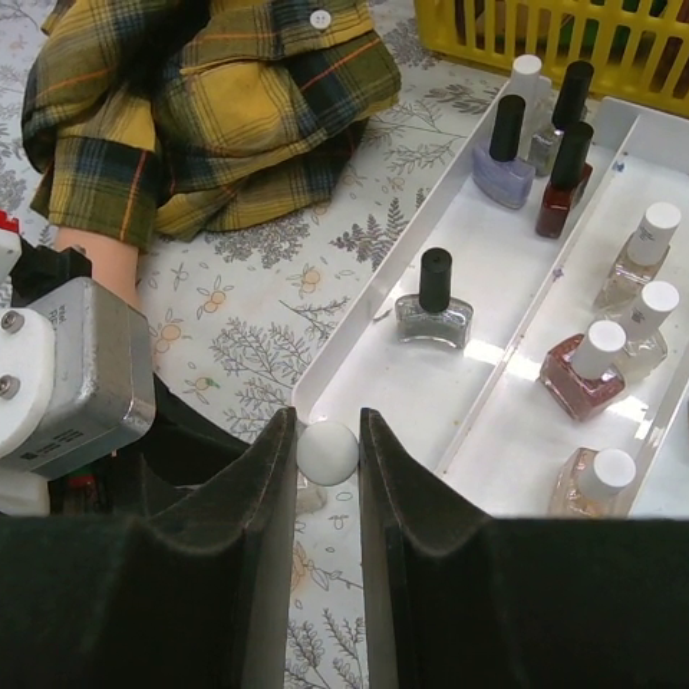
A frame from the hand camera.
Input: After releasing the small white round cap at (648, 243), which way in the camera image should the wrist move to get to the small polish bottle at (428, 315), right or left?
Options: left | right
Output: left
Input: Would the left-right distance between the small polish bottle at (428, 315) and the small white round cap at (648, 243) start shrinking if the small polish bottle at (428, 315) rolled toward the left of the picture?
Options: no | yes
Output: no
